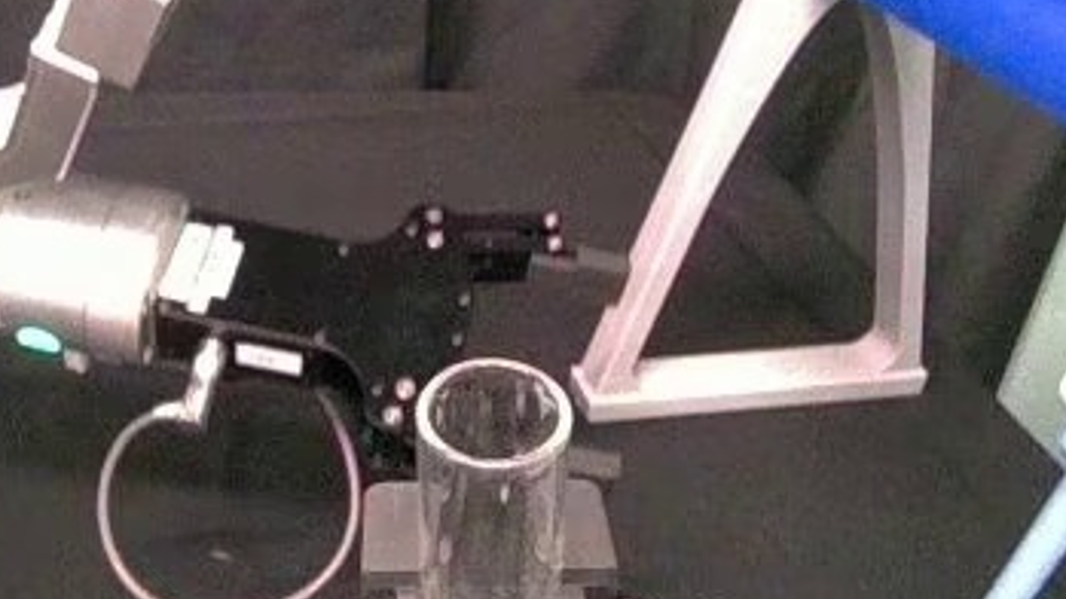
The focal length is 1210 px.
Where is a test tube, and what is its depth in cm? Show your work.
Pixel: (493, 417)
Opposite edges: (423, 560), (560, 560)
Size in the image = 560 − 423 = 137 px
Real size ≈ 1.5 cm
Distance = focal length × real size ÷ size in the image = 1210 × 1.5 ÷ 137 = 13.2 cm
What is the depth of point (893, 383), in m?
0.554
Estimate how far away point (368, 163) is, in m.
0.741
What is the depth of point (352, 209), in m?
0.693
